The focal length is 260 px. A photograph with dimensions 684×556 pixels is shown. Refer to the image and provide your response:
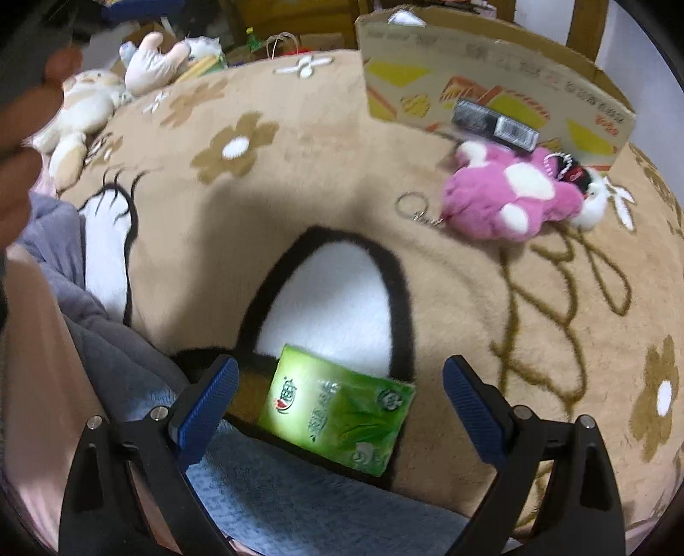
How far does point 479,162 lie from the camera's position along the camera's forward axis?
5.41 inches

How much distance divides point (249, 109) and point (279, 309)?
275 millimetres

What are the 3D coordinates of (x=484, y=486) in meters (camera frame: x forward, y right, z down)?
(0.110, 0.090, 0.127)

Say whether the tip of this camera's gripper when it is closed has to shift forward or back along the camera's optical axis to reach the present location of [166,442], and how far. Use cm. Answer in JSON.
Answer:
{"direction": "back", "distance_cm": 7.5}

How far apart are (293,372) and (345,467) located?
0.068 meters

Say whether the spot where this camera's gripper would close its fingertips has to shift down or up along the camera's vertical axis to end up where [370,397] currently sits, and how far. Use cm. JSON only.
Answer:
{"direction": "down", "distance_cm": 2.8}

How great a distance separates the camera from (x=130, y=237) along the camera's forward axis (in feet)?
0.755

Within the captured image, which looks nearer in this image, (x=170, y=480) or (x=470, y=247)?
(x=170, y=480)

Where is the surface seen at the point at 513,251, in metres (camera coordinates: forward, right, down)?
(0.157, 0.122, -0.023)

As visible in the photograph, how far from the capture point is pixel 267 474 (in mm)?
119

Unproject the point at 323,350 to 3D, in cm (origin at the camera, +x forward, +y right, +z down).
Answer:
(15.9, -1.1, 4.1)

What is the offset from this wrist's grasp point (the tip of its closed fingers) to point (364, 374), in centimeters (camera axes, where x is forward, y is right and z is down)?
(2.0, 1.3, 1.7)

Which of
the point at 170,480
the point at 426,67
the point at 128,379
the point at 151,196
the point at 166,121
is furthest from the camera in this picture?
the point at 166,121

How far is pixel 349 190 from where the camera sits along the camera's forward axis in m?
0.196

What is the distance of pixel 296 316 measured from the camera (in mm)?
169

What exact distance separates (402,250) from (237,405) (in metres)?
0.153

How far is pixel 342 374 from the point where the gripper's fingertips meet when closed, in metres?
0.022

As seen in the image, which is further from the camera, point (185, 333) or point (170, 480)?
point (185, 333)

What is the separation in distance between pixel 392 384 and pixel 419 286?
0.063 metres

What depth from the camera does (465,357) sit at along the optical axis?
14.2cm

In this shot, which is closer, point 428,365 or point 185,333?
point 428,365

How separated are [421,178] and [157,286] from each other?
247mm

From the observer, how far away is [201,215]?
0.710 ft

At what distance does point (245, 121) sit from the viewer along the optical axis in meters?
0.264

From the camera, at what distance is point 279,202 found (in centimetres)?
20.4

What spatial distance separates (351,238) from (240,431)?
15.4cm

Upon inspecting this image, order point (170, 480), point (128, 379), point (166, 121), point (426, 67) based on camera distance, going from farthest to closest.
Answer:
point (166, 121) → point (426, 67) → point (128, 379) → point (170, 480)
